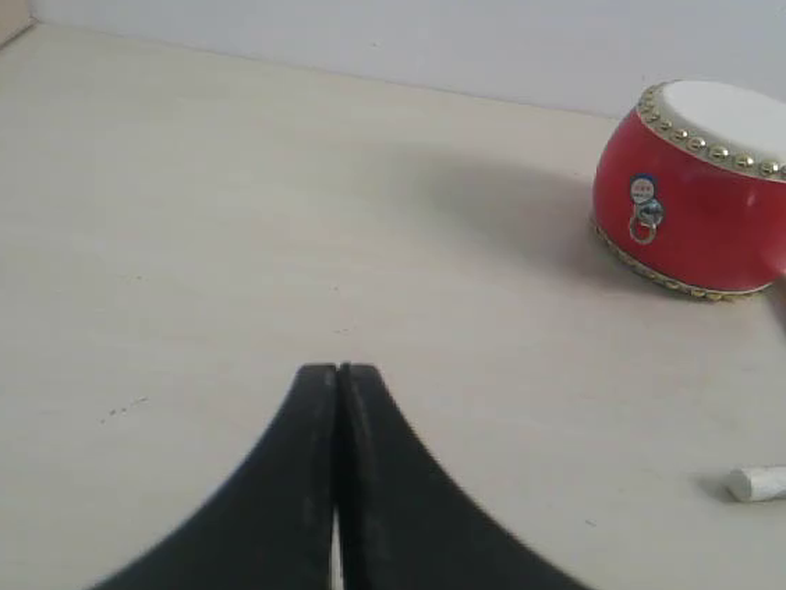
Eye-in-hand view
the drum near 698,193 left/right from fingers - 0.209 m to the right
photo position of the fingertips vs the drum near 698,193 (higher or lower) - lower
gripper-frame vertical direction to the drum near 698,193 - down
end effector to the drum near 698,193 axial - 0.284 m
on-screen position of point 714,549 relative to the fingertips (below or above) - below
